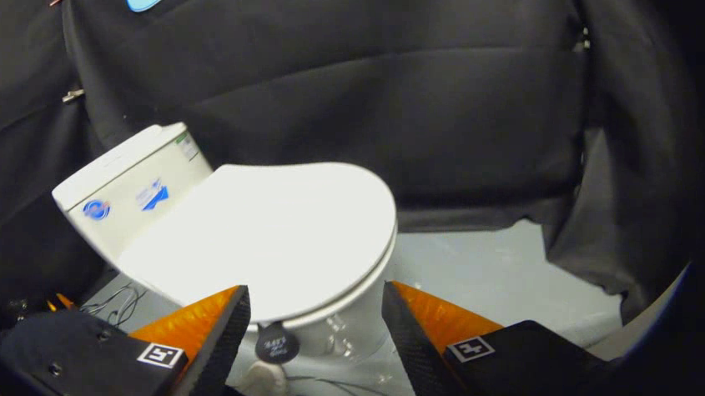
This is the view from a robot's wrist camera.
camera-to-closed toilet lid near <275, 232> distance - 0.328 m
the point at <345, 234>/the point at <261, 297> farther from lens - The point at <345, 234>
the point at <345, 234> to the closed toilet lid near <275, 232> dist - 0.092 m
